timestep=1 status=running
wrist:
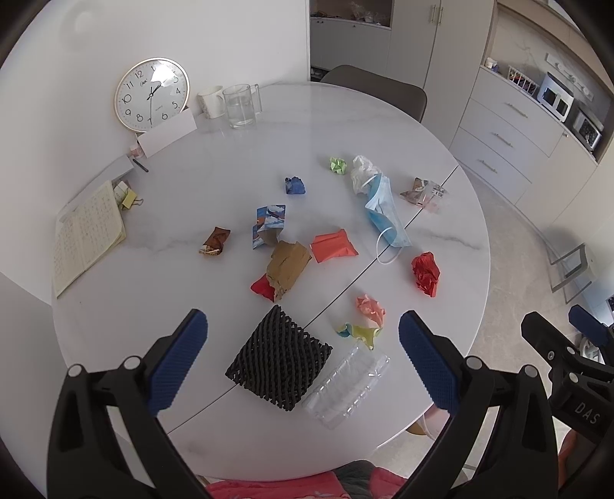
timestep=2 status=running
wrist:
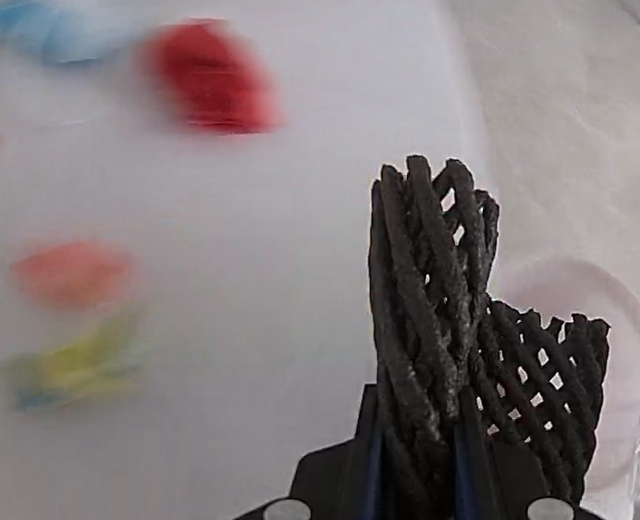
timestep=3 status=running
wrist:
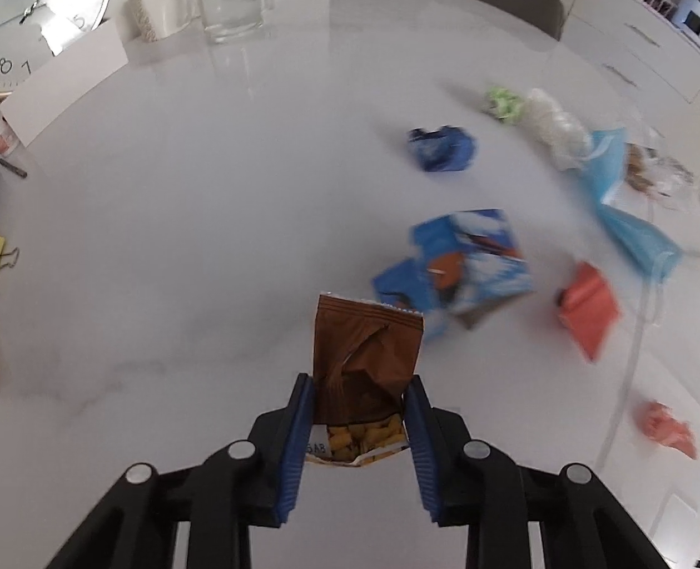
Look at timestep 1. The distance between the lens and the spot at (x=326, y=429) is twenty-six centimetres.
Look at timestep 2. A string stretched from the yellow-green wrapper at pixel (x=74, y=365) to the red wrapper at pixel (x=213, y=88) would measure fourteen centimetres.
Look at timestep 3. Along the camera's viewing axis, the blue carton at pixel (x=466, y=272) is fifteen centimetres out.
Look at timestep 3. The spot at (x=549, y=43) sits forty-four centimetres from the camera.
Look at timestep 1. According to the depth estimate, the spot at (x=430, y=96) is one hundred forty-five centimetres from the camera.
